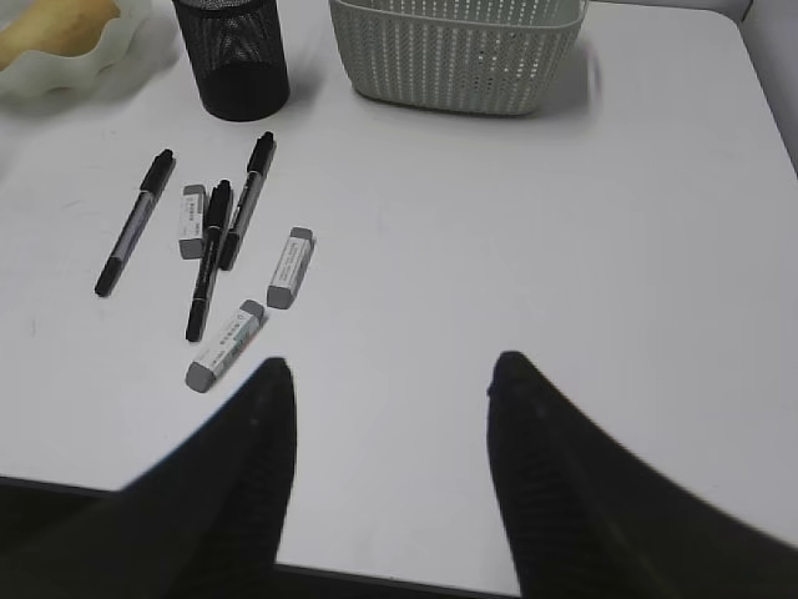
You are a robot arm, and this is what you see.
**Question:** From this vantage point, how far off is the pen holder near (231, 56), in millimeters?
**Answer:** Estimated at 456 mm.

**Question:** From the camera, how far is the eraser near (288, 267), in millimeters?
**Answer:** Roughly 398 mm.

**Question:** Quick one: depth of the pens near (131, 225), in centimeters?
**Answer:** About 42.4 cm.

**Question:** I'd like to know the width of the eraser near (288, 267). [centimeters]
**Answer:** 1.9 cm wide.

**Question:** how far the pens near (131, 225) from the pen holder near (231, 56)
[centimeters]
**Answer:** approx 14.4 cm

